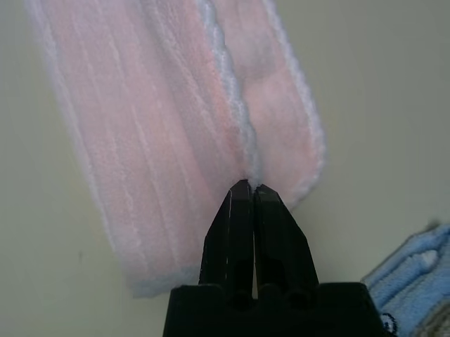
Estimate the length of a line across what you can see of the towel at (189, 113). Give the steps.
Physical size ≈ 14.2 cm
Opposite edges: (76, 153), (303, 74)
Size in pixels = √((303 - 76)² + (153 - 74)²) = 240 px
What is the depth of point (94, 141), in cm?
14.4
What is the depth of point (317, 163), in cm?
16.9
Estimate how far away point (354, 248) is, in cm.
17.9
